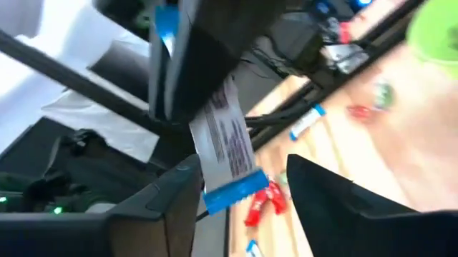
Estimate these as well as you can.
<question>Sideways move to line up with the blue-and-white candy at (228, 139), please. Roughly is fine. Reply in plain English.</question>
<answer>1 cm left to line up with the blue-and-white candy at (228, 139).</answer>
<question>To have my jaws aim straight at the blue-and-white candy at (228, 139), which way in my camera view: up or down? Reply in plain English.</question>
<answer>Up.</answer>
